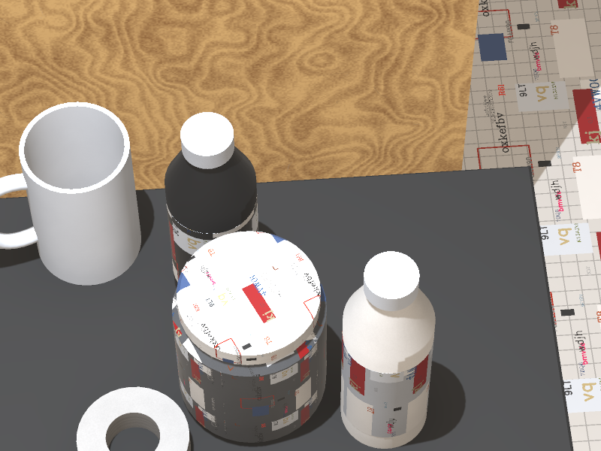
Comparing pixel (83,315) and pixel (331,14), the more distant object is pixel (331,14).
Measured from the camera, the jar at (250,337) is 1.23 m away.
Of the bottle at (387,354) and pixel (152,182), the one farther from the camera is pixel (152,182).
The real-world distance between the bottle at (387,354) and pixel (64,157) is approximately 0.26 m.
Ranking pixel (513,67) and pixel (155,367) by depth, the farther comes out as pixel (513,67).
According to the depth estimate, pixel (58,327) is 1.36 m from the camera.
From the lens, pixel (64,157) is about 1.36 m away.
